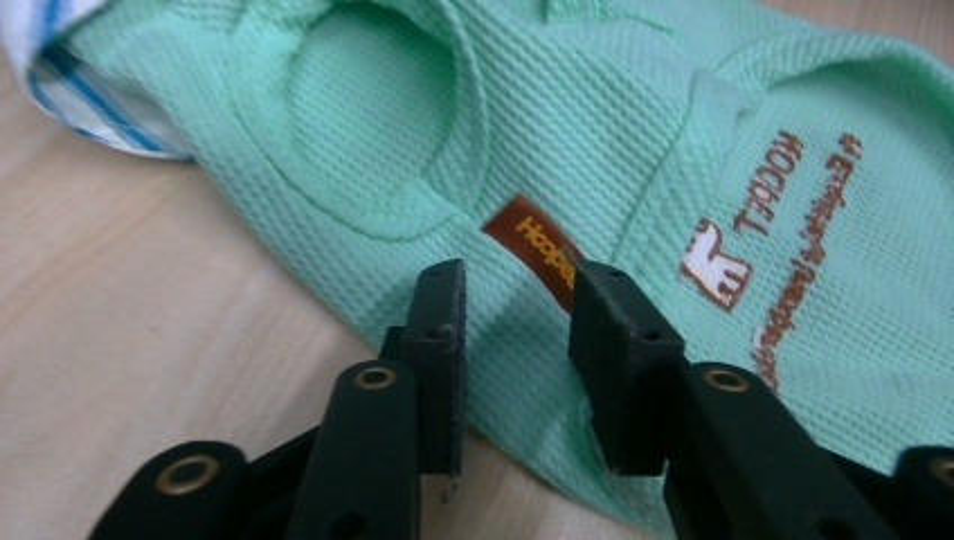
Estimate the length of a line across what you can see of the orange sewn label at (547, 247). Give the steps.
Actual span ≈ 1.0 cm
Edge pixels: (530, 266), (563, 232)
Span in pixels = √((563 − 530)² + (266 − 232)²) = 47 px
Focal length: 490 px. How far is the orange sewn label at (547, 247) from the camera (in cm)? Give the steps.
Depth = focal length × actual span / span in pixels = 490 × 1.0 / 47 = 10.4 cm
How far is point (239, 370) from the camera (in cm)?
10.6
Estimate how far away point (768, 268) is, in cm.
11.5
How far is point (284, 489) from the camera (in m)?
0.062
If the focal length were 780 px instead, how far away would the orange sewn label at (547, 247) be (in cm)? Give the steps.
Depth = focal length × actual span / span in pixels = 780 × 1.0 / 47 = 16.6 cm
